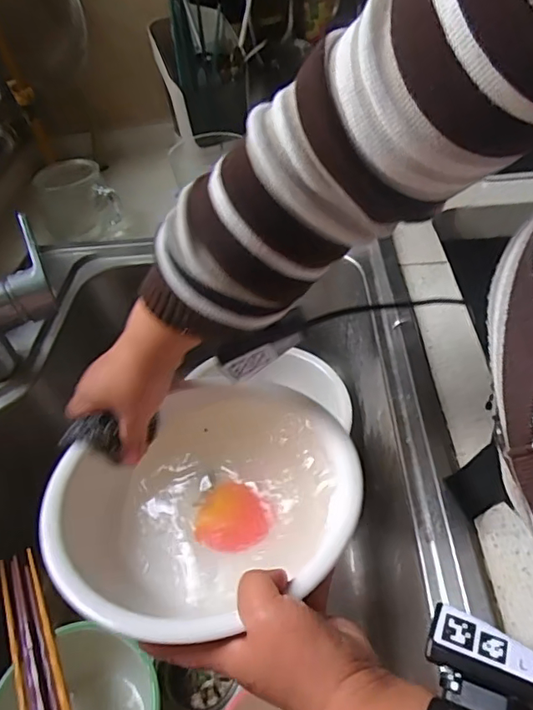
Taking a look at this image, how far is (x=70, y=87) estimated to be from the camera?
0.755 m

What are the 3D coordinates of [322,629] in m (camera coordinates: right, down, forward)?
(0.028, 0.140, 0.256)

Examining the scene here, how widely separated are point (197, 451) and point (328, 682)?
217 mm

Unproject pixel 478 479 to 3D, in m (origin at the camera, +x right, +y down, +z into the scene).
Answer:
(0.151, 0.089, 0.359)

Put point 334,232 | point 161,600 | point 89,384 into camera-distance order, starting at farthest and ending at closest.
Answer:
point 89,384 → point 161,600 → point 334,232

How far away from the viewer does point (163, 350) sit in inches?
13.45

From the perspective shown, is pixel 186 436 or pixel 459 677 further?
pixel 186 436

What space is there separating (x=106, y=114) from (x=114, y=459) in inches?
24.95

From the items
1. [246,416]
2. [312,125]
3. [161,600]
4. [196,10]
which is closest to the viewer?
[312,125]

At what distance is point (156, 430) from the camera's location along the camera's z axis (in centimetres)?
43.5

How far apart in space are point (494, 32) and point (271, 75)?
70.6 cm

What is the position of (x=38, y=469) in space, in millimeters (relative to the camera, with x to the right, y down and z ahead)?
(-243, 121, 533)

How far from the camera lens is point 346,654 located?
25.1cm

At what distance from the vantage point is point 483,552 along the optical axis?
0.327m

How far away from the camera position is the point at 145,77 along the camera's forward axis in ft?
2.574

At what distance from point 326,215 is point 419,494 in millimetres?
217

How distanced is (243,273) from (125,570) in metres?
0.240

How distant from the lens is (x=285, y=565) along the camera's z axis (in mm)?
345

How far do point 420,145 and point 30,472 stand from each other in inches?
19.50

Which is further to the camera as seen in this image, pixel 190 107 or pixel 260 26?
pixel 260 26

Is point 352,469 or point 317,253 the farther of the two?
point 352,469

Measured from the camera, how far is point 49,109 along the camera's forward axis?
0.769m

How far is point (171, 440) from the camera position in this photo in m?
0.433
